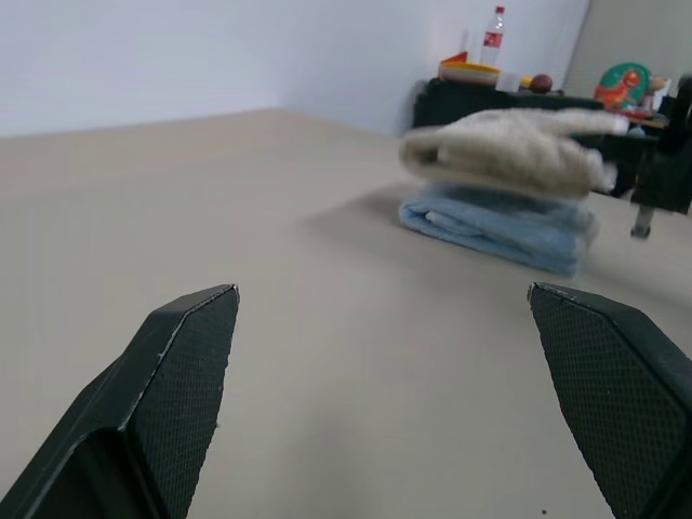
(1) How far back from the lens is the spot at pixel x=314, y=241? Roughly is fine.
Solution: 351 millimetres.
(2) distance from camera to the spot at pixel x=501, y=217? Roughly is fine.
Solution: 357 millimetres.
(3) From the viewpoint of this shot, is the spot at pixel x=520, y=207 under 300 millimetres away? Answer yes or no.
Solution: No.
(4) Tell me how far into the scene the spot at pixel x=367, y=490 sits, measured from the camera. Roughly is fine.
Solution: 156 millimetres.
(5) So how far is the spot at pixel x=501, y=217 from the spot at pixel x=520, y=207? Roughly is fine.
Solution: 33 millimetres.
